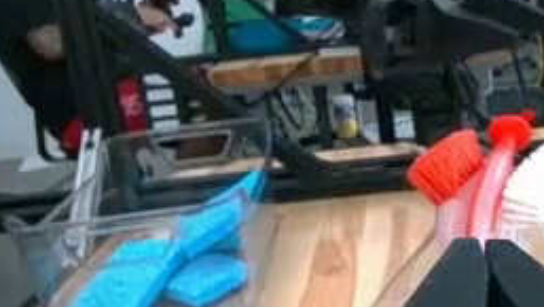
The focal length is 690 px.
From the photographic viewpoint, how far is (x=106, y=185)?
2.541 feet

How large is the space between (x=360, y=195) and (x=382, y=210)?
58 mm

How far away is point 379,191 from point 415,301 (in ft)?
2.274

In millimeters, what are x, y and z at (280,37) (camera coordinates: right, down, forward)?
(33, -330, 2005)

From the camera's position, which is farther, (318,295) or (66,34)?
(66,34)

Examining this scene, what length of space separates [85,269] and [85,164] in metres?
0.210

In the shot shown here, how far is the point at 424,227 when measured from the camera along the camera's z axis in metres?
0.651

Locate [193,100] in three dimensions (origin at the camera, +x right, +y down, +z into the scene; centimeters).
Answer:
(-8.0, -5.7, 78.7)

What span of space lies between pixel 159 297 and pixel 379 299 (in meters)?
0.175

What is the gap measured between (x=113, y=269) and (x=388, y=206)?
27.8 centimetres

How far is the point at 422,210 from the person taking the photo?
0.695m

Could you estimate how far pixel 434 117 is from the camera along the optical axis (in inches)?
28.53

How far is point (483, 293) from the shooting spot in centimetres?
8.1

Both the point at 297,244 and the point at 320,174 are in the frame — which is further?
the point at 320,174

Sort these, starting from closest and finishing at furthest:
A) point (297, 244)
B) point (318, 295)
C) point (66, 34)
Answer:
point (318, 295)
point (297, 244)
point (66, 34)

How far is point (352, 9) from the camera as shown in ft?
1.855

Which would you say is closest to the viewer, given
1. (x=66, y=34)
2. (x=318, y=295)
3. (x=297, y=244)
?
(x=318, y=295)

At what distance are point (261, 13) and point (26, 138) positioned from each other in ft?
7.583

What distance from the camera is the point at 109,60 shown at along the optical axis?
782mm

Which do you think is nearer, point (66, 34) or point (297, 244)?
point (297, 244)

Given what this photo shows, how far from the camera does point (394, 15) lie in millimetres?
497

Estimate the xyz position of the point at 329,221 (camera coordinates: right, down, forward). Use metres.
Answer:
(0.060, 0.069, 0.710)

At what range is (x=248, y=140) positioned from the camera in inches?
29.95
